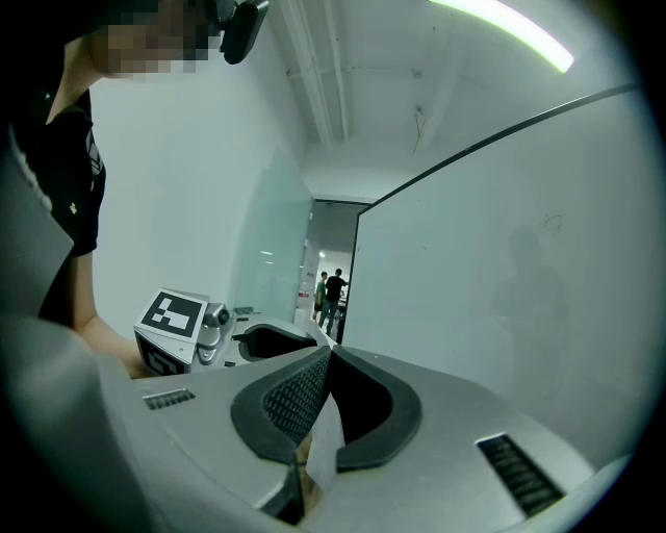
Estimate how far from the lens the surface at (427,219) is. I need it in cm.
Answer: 43.2 cm
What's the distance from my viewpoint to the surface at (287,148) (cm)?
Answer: 162.6 cm
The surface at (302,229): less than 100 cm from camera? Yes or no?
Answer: No
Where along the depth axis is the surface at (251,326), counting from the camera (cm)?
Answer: 17.8 cm
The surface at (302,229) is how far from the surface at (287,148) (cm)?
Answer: 104.1 cm
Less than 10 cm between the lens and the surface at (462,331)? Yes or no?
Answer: No
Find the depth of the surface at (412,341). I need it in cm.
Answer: 38.5 cm
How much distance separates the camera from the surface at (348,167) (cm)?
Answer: 202.3 cm
